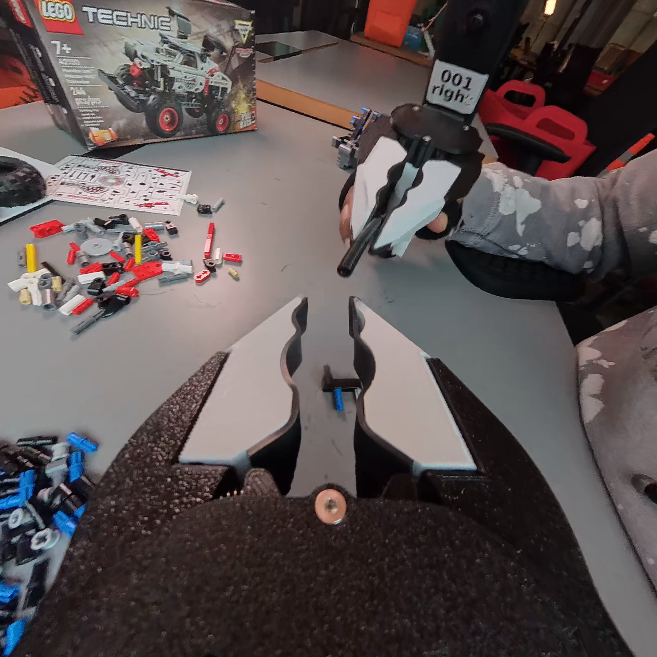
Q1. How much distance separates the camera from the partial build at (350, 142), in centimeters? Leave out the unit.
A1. 44.1

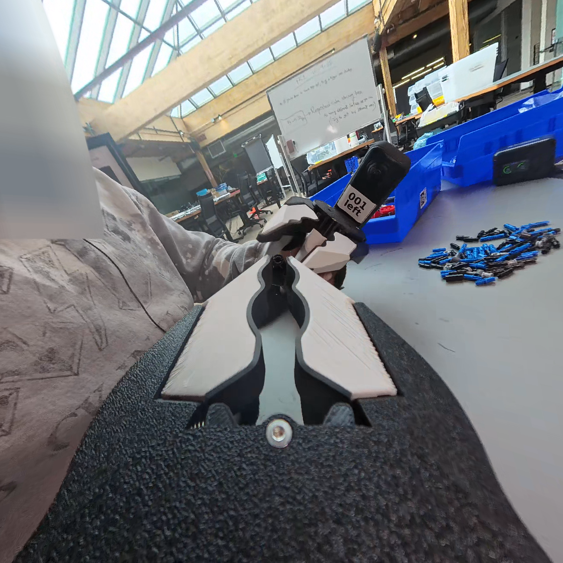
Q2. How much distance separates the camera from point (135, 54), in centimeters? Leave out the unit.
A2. 417.6

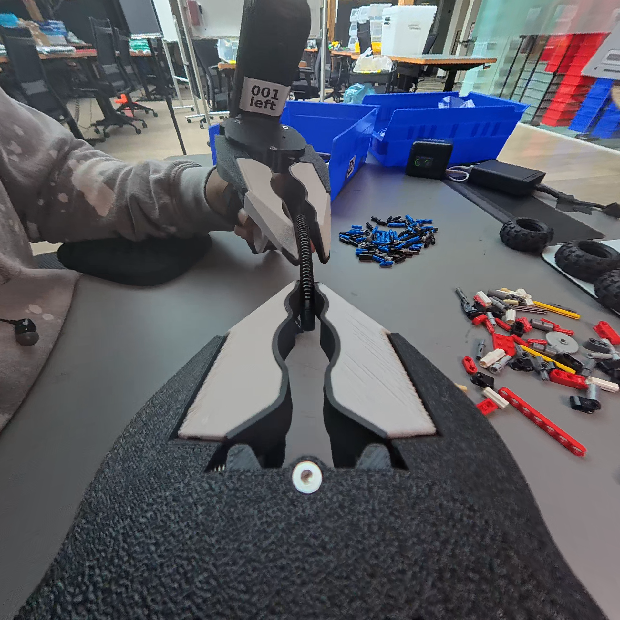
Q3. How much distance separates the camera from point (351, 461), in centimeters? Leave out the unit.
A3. 17.0

